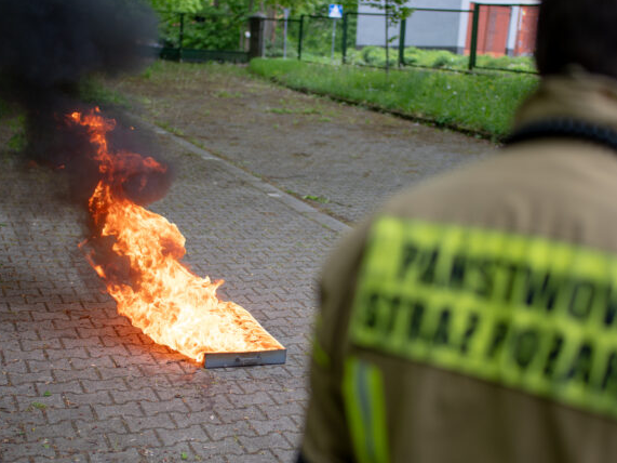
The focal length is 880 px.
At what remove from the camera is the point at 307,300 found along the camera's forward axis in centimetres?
738

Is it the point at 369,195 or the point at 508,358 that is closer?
the point at 508,358

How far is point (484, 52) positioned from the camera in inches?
1027

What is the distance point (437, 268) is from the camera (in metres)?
1.35

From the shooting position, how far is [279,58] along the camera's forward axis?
102ft

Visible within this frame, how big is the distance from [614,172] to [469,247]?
23cm

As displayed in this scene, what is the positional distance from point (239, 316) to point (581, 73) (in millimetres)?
5204

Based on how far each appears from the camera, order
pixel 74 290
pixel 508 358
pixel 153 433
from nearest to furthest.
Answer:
pixel 508 358 < pixel 153 433 < pixel 74 290

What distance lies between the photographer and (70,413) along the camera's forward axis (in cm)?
499

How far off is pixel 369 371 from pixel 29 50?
6601 millimetres

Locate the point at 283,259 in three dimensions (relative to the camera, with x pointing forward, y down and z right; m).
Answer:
(8.57, 0.27, -0.24)

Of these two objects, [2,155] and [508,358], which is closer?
[508,358]

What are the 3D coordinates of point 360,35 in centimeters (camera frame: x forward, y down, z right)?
(3588, -785, 209)

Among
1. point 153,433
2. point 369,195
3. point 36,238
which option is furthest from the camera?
point 369,195

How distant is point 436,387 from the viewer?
51.9 inches

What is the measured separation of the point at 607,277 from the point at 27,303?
6.18 meters

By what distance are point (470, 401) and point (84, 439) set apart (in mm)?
3798

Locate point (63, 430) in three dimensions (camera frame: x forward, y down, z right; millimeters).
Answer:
(4794, 1084, -1341)

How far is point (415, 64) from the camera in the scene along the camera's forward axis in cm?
2641

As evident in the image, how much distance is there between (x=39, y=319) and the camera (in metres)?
6.45

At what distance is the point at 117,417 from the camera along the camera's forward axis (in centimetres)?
498

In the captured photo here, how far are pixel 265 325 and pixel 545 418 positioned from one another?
551 cm

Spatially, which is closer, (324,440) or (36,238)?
(324,440)
